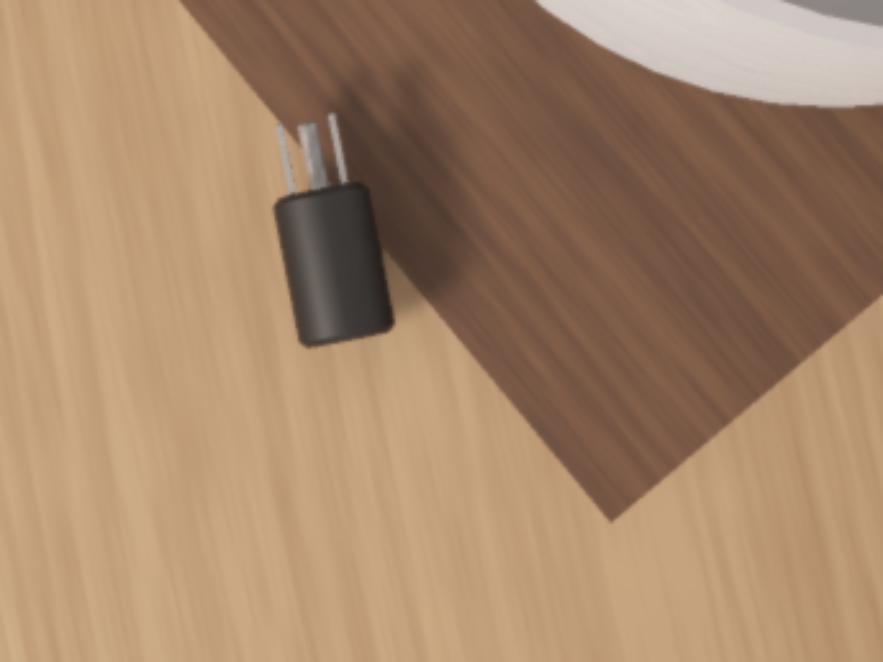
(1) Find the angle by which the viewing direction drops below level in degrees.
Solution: 88
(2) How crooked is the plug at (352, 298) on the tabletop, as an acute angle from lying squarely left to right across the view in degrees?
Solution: 79
